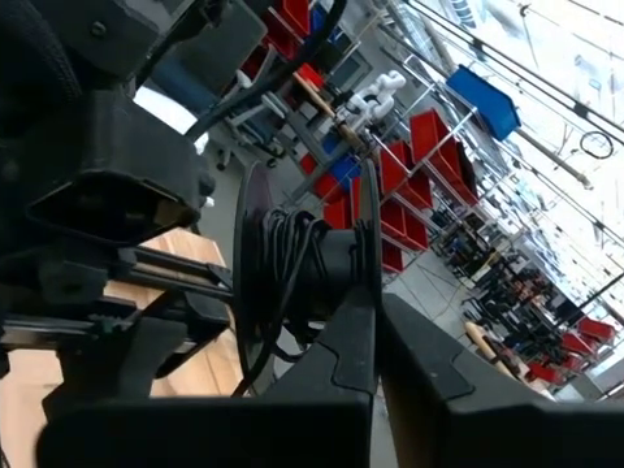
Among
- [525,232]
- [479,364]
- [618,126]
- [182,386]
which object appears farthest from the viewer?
[525,232]

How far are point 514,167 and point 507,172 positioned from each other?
9.1 centimetres

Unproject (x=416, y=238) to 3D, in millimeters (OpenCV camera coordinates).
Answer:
(922, 39, 3638)

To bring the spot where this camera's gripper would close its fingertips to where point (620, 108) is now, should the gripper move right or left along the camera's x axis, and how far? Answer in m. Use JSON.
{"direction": "right", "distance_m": 2.751}

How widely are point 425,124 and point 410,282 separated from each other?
195.4cm

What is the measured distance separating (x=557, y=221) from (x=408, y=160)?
7.487ft

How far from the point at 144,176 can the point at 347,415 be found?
5.17 inches

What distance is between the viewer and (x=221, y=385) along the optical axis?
631 mm

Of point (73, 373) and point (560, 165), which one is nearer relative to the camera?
point (73, 373)

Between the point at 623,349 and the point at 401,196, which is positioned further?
the point at 623,349

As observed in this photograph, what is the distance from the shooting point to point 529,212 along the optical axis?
4.499 m

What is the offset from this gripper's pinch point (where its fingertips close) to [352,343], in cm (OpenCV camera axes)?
(-1.0, 0.0, -3.4)

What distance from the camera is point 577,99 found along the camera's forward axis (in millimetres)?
3802

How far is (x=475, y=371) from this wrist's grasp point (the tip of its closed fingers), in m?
0.045

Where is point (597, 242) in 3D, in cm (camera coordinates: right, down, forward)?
(295.9, 8.6, 415.7)

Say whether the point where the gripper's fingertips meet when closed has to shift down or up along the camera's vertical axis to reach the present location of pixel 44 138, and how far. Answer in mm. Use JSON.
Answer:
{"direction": "up", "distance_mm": 53}

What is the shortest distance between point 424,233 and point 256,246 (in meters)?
3.715

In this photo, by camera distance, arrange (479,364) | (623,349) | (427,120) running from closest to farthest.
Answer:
(479,364) < (427,120) < (623,349)

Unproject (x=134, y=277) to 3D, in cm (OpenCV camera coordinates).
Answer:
(-26.5, 6.5, 64.5)

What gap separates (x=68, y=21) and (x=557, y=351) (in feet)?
15.276

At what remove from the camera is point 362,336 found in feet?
0.254

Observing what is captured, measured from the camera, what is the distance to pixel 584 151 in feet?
12.785

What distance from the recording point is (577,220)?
13.862ft

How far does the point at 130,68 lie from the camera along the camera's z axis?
6.77 inches

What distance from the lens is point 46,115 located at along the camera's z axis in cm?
17.2

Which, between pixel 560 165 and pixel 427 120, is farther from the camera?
pixel 560 165

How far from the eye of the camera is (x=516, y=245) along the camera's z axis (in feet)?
14.915
